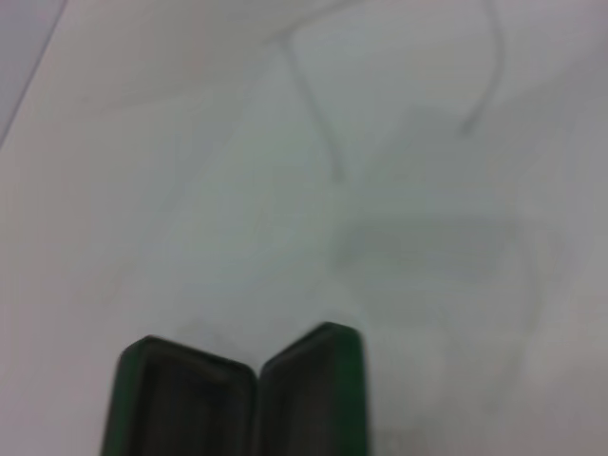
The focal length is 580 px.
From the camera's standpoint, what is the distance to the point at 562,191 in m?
0.26

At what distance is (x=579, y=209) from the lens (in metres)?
0.25

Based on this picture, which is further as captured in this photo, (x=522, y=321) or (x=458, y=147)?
(x=458, y=147)

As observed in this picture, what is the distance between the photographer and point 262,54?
1.296 feet

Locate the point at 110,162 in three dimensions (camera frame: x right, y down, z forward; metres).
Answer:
(-0.129, -0.047, 0.401)

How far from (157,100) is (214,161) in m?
0.09

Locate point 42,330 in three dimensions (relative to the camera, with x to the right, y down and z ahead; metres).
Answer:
(-0.151, 0.059, 0.346)

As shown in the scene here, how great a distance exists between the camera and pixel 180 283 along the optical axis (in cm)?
32.2

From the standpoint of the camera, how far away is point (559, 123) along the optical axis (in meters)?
0.28

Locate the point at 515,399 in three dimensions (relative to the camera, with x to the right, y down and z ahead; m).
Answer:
(0.083, 0.065, 0.223)

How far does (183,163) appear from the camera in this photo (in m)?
0.37

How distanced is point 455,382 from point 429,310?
0.110ft

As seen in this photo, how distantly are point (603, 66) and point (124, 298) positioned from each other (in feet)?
0.91

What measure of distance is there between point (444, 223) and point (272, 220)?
0.09m

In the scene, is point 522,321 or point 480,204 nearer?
point 522,321

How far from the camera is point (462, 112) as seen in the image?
0.30 metres

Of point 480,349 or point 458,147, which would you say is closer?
point 480,349

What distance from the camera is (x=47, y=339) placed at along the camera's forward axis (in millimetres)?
340

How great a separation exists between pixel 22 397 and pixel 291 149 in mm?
206

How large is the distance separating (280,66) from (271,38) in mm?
32

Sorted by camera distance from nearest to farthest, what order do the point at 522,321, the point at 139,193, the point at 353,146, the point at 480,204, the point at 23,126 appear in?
the point at 522,321
the point at 480,204
the point at 353,146
the point at 139,193
the point at 23,126

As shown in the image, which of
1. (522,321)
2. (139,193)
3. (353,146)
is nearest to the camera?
(522,321)

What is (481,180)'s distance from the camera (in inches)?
10.93
